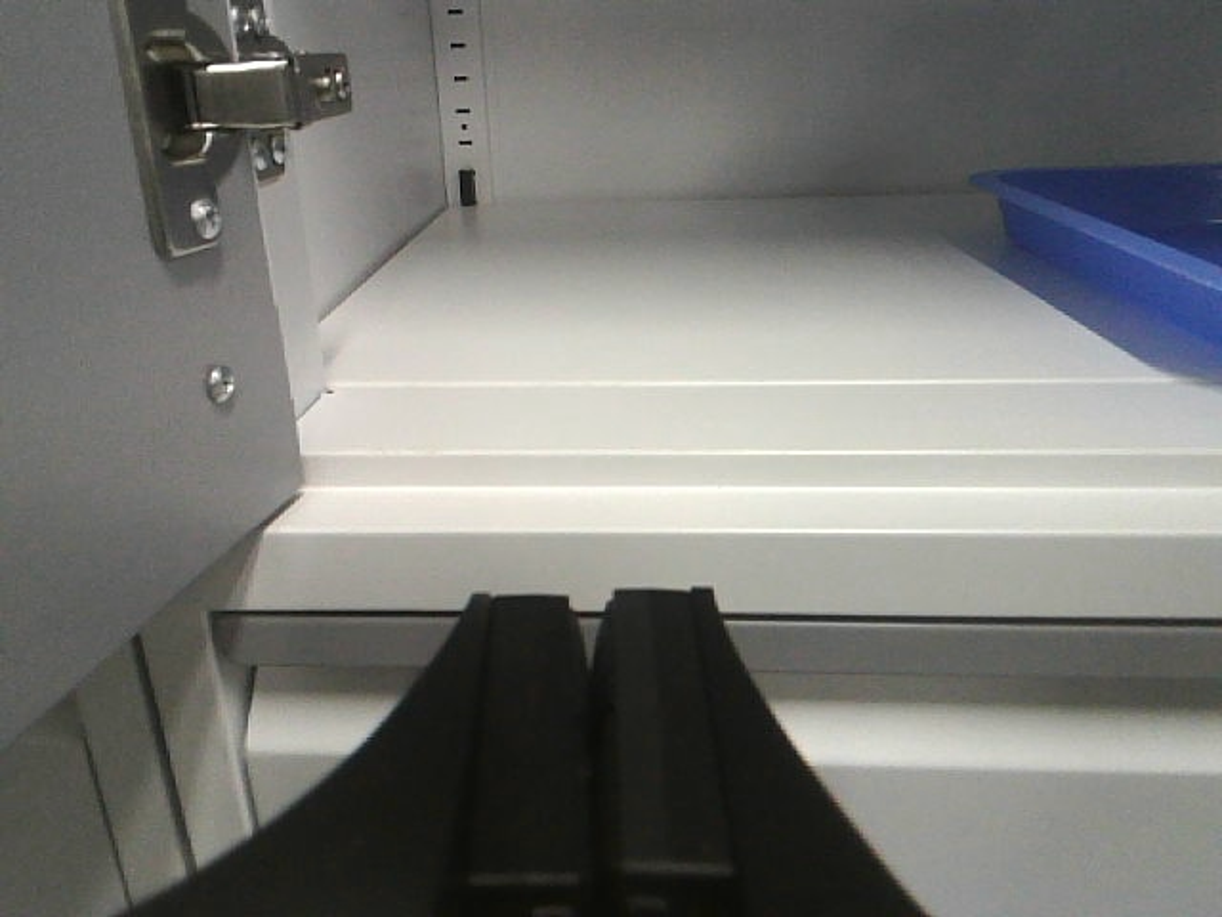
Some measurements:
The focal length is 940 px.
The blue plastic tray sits 48 centimetres from the camera.
